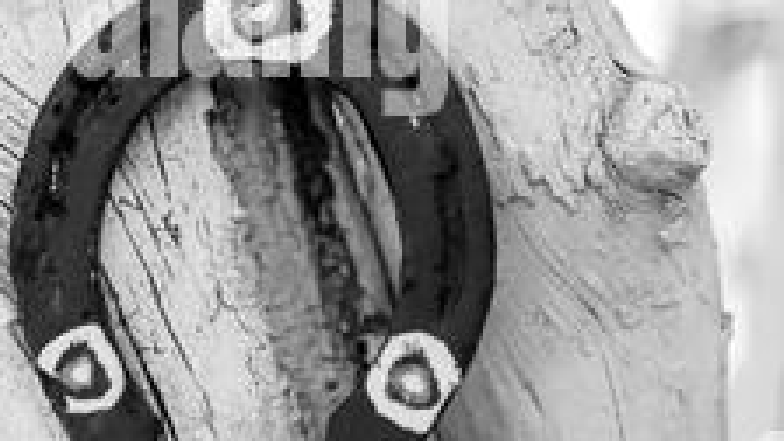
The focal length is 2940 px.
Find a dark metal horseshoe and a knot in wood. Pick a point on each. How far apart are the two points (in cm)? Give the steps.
Dark metal horseshoe: pixel (404, 155), depth ≈ 76.9 cm
Knot in wood: pixel (656, 138), depth ≈ 76.2 cm
Gap across the image ≈ 6.5 cm
Depth gap = 76.9 − 76.2 = 0.7 cm
Total distance = √(gap across the image² + depth gap²) = √(6.5² + 0.7²) = 6.5 cm
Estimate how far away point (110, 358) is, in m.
0.770
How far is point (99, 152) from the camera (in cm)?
77.2
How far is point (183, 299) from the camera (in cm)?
79.0
